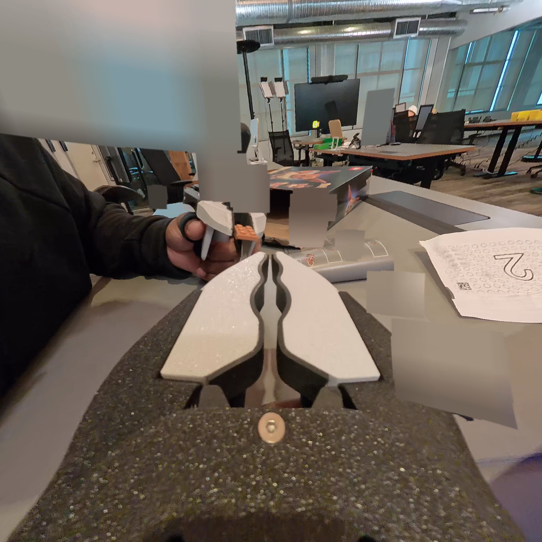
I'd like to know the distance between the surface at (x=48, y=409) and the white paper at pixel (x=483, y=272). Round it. Best guess: 45 cm.
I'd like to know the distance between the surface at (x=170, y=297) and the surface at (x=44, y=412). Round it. Best guess: 15 cm.
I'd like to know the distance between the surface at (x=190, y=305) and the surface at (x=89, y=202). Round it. Best guess: 39 cm.
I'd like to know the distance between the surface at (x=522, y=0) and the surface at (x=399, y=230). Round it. Best guess: 773 cm.
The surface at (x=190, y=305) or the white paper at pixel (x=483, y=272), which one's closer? The surface at (x=190, y=305).
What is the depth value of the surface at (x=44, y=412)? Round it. About 19 cm from the camera.
